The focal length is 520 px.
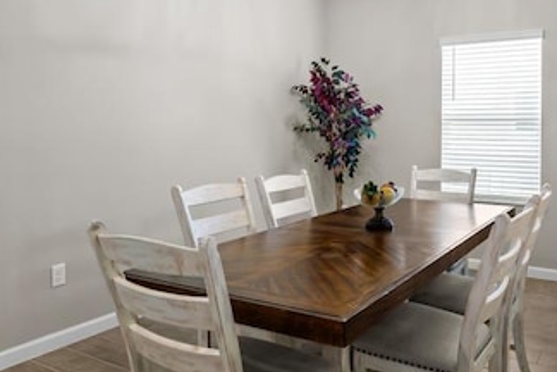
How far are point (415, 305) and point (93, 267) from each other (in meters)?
2.06

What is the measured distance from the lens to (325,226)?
8.27 ft

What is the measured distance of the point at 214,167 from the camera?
411 cm

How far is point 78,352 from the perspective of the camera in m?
3.20

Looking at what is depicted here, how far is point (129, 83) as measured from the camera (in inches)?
137

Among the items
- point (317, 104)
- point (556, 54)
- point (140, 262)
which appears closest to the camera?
point (140, 262)

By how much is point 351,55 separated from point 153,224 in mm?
2502

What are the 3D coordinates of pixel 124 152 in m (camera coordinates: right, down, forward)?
(-0.95, -0.23, 3.49)

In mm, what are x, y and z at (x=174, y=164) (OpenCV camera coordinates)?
(-702, -166, 3810)

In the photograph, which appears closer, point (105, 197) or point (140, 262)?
point (140, 262)

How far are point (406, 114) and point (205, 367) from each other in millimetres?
3710

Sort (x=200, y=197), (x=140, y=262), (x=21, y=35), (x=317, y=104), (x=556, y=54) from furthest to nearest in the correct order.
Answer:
1. (x=317, y=104)
2. (x=556, y=54)
3. (x=21, y=35)
4. (x=200, y=197)
5. (x=140, y=262)

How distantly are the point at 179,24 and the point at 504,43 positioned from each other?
103 inches

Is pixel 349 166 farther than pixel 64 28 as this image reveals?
Yes

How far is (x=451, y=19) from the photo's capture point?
14.1 feet

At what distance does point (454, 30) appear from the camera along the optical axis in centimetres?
430

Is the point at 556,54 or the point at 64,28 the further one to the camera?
the point at 556,54

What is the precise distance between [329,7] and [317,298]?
4.19m

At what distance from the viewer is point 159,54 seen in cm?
362

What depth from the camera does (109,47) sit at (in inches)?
132

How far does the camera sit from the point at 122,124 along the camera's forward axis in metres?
3.47

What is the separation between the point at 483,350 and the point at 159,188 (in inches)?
97.2

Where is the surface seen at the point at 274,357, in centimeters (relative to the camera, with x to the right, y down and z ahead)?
(0, 56, 183)
